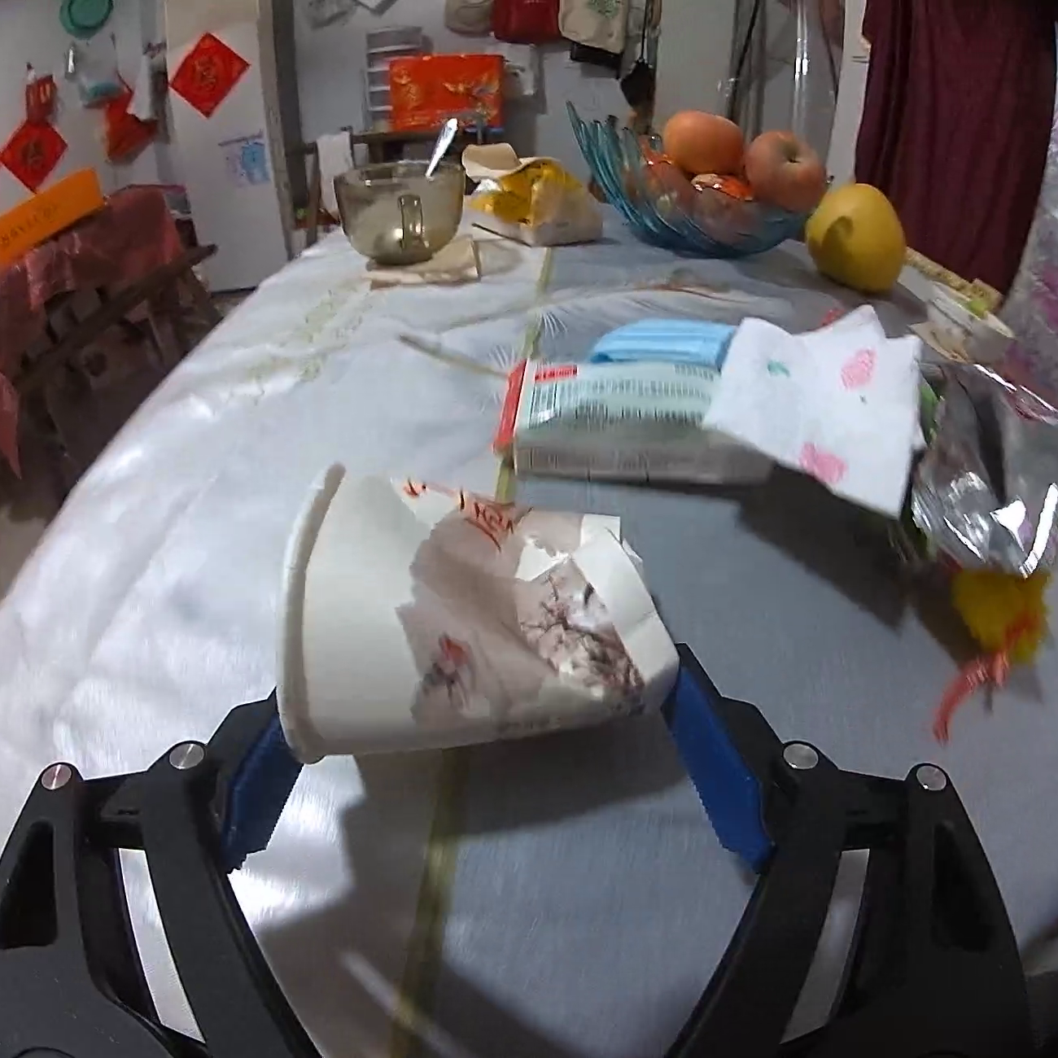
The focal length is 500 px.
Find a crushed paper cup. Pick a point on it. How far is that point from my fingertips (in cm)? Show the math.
Where the fingertips would meet: at (494, 654), depth ~ 13.1 cm
Crushed paper cup: at (446, 618), depth ~ 8.9 cm
Ahead = object depth - fingertip depth = 8.9 - 13.1 = -4.2 cm
Right of the fingertips ~ -0.9 cm
Down from the fingertips ~ -1.8 cm
Distance = sqrt(ahead**2 + right**2 + down**2) = sqrt((-4.2)**2 + (-0.9)**2 + (-1.8)**2) = 4.7 cm
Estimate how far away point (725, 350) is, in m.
0.19
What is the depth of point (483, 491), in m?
0.19
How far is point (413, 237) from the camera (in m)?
0.34
